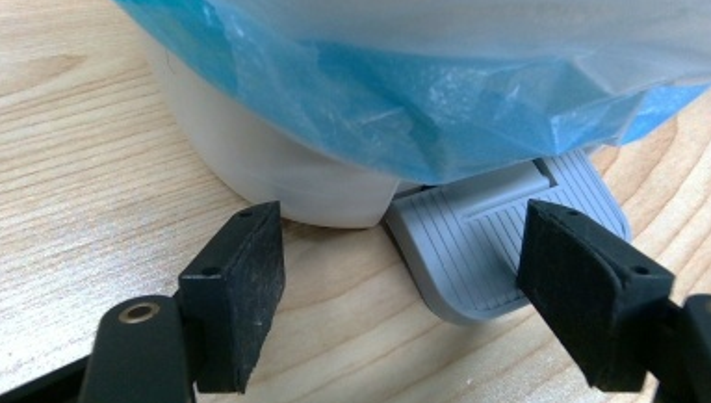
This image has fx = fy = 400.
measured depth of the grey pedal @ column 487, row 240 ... 11.0 centimeters
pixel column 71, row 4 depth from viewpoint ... 15.1 centimeters
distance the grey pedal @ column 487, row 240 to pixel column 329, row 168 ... 4.9 centimeters
